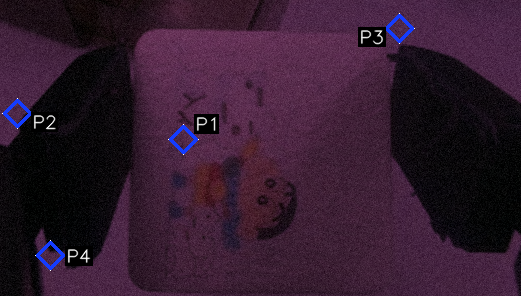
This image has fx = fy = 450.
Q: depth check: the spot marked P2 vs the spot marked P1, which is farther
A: The spot marked P2
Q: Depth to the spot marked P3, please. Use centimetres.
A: ~25.1 centimetres
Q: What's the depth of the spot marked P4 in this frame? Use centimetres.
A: ~17.6 centimetres
